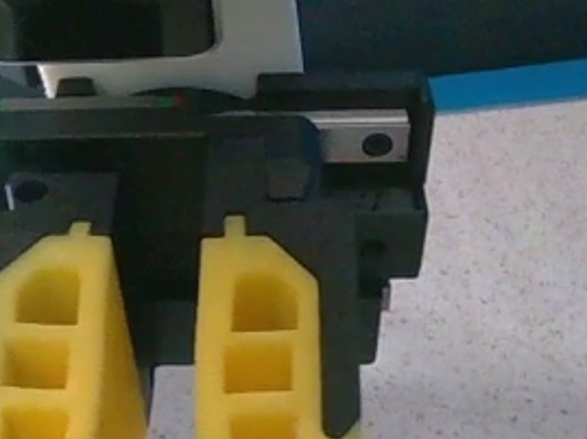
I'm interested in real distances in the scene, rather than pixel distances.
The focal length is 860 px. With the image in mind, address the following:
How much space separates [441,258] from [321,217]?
1.460ft

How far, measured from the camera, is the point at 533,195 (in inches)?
24.53

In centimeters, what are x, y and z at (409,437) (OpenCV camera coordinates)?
(6.2, 11.7, 46.7)

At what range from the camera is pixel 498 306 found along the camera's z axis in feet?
1.768

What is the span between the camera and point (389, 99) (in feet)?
0.547

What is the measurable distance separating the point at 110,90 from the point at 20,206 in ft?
0.112

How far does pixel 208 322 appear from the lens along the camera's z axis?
137 millimetres

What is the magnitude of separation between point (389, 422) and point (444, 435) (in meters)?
0.030

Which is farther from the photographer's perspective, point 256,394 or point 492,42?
point 492,42

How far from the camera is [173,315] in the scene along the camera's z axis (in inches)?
7.05

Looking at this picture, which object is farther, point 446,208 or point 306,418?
point 446,208

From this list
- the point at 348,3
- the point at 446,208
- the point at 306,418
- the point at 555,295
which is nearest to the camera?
the point at 306,418

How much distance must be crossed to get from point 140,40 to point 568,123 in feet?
1.997

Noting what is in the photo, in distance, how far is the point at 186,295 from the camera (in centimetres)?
17.8

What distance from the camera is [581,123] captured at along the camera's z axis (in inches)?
27.09

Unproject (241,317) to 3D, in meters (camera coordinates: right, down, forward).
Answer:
(-0.009, 0.016, 0.141)

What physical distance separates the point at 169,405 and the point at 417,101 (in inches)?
14.54

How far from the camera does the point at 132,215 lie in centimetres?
16.4

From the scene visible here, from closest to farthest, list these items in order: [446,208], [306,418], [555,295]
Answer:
1. [306,418]
2. [555,295]
3. [446,208]

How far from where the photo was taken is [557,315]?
1.732 ft

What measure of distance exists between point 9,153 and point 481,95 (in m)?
0.647

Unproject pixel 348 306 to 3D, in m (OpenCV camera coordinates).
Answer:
(0.008, 0.014, 0.137)
